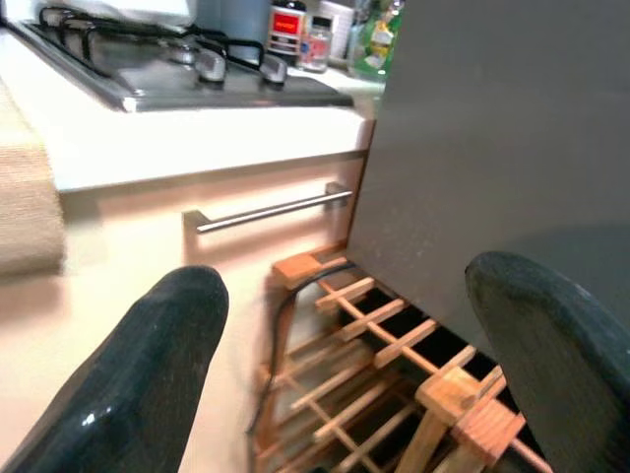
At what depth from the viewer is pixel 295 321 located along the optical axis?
503 millimetres

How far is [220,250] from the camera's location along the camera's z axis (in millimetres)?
383

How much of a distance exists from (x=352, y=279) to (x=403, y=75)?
0.23 m

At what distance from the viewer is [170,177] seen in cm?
31.0

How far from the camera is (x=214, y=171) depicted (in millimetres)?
336

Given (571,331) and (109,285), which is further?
(109,285)

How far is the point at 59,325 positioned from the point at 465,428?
323 millimetres

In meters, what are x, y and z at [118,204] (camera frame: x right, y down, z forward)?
(-0.143, -0.024, 0.291)

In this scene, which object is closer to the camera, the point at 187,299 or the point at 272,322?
the point at 187,299

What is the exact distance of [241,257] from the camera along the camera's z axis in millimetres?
406

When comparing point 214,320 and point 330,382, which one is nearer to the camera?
point 214,320

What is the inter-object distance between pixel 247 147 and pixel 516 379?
282 mm

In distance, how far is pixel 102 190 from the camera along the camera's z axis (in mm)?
279

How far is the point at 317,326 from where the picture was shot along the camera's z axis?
549mm

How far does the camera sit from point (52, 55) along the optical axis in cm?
38.9

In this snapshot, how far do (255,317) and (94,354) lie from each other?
0.42 m

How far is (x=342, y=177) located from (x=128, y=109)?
0.23 meters

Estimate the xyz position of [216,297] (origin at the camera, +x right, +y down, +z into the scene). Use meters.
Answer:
(-0.023, 0.014, 0.092)

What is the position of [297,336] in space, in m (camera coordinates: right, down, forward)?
(-0.024, 0.130, 0.528)

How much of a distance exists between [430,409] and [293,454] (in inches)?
15.18

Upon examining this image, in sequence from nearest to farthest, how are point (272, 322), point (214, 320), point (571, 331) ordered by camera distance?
point (571, 331) < point (214, 320) < point (272, 322)

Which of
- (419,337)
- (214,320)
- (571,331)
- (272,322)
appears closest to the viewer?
(571,331)

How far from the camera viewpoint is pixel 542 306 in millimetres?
73
